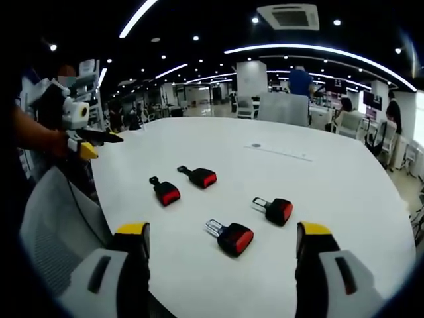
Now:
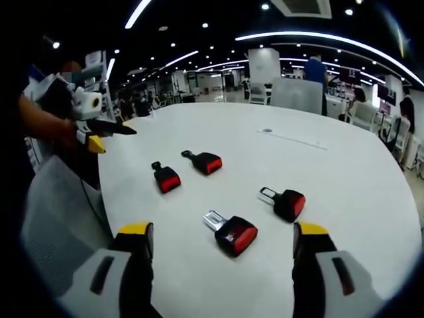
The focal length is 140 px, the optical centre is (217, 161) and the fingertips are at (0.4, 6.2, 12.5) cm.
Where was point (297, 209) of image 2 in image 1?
[286, 214]
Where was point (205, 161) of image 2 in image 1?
[201, 176]
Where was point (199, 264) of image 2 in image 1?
[204, 265]
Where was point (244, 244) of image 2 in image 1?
[243, 246]
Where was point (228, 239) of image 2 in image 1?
[229, 241]
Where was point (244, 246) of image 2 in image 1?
[243, 247]
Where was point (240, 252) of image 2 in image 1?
[240, 253]
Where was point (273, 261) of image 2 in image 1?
[269, 259]
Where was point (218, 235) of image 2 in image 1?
[220, 239]
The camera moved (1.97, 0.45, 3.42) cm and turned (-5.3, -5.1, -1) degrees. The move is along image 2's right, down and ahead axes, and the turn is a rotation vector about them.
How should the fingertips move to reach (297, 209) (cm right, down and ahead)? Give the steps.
Match in image 1: (286, 214)
Lens distortion: too large to triangulate
Estimated depth: about 18.9 cm
Right of the camera: about 12.9 cm
Down from the camera: about 7.6 cm
Offset = (right, down, depth) - fingertips = (12.9, 7.6, 18.9) - (0.4, 6.2, 12.5) = (12.5, 1.4, 6.4) cm
Would closing now pinch that exact spot? no
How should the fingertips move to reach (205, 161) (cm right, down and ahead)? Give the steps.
Match in image 1: (201, 176)
Lens distortion: small
Without the rotation = (201, 176) rotated by (5.3, 5.1, 1) degrees = (213, 163)
Parallax in x = 213 - 205 = 8 px, too small to triangulate
Estimated depth: about 32.9 cm
Right of the camera = (x - centre x) * depth / focal length = (205 - 217) * 32.9 / 140 = -2.8 cm
Down from the camera = (y - centre y) * depth / focal length = (161 - 161) * 32.9 / 140 = 0.0 cm
Offset = (right, down, depth) - fingertips = (-2.8, 0.0, 32.9) - (0.4, 6.2, 12.5) = (-3.2, -6.2, 20.4) cm
Would closing now pinch that exact spot? no
